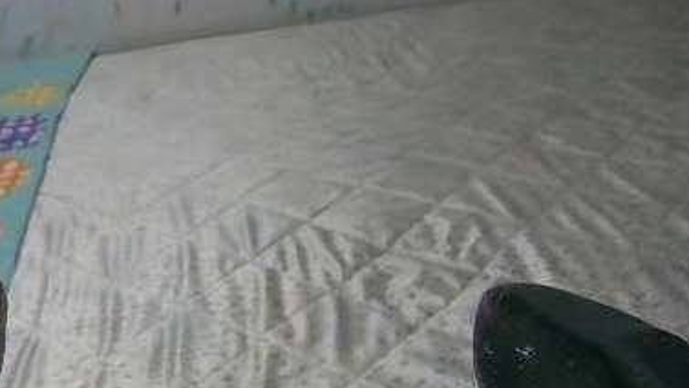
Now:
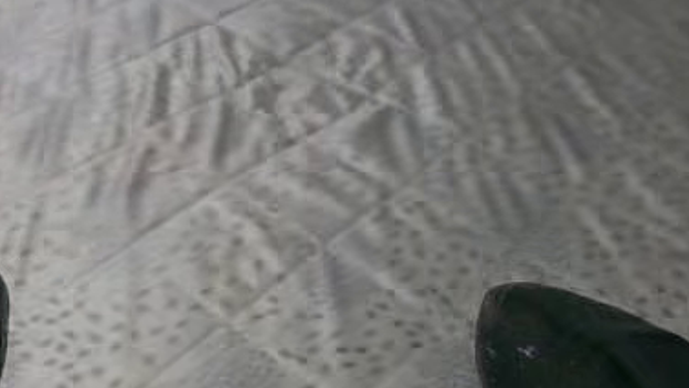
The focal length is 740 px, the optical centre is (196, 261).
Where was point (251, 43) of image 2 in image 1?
[349, 236]
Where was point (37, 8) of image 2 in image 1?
[142, 231]
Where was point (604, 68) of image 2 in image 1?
out of view
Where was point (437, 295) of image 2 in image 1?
out of view
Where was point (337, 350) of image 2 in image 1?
out of view
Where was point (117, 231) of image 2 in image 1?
out of view
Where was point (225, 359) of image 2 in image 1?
out of view
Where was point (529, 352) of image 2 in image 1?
on the gripper
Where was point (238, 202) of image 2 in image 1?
out of view
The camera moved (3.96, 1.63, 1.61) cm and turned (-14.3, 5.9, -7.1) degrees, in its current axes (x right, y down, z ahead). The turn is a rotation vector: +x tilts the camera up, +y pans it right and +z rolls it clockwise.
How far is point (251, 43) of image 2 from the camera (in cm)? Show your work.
In image 1: (349, 236)
Lens distortion: small
With the camera's turn undone = (349, 236) rotated by (14.3, -5.9, 7.1) degrees = (289, 63)
Parallax in x = 289 - 251 = 38 px
Pixels from centre = 289 - 196 = 93 px
Depth = (focal length · move right - pixels from centre · move ahead) / parallax = (740 · 3.96 - 93 · 1.61) / 38 = (2930.4 - 149.73) / 38 = 2780.67 / 38 = 73.2 cm
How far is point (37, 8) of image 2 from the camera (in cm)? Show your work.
In image 1: (142, 231)
Lens distortion: small
With the camera's turn undone = (142, 231) rotated by (14.3, -5.9, 7.1) degrees = (77, 27)
Parallax in x = 77 - 37 = 40 px
Pixels from centre = 77 - 196 = -119 px
Depth = (focal length · move right - pixels from centre · move ahead) / parallax = (740 · 3.96 - (-119) · 1.61) / 40 = (2930.4 - (-191.59)) / 40 = 3121.99 / 40 = 78.0 cm
